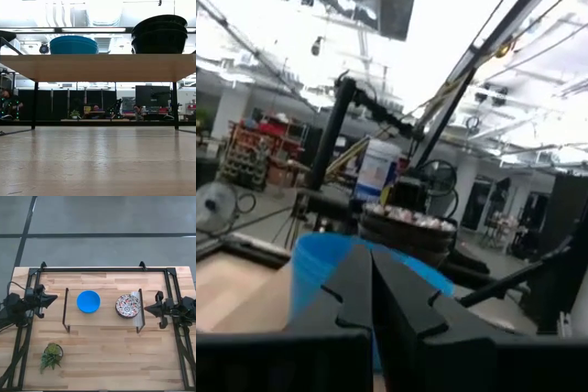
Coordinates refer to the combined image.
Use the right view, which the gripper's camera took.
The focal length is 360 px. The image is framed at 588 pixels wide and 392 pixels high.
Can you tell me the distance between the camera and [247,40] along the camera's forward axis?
15.594 ft

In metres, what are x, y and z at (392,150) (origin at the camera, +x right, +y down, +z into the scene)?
(-0.003, -0.148, 1.172)

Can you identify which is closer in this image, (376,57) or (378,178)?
(378,178)

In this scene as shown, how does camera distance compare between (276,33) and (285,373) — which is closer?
(285,373)

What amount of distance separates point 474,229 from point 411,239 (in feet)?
14.750

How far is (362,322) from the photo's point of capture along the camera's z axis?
0.063 meters

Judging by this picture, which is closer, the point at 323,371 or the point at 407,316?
the point at 323,371

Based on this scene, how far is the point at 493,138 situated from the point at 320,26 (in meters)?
2.805

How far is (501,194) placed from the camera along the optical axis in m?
4.843

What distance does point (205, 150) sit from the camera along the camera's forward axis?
4.071 metres

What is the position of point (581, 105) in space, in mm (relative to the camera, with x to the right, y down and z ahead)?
(2303, -1116, 4739)

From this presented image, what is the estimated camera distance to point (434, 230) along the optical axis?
1.415 feet

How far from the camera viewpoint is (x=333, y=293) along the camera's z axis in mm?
72

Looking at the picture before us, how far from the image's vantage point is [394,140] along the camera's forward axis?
1.217 metres

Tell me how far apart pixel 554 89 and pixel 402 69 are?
1.931 meters

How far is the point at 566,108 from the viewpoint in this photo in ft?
15.775

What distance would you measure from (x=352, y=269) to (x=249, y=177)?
200.15 inches
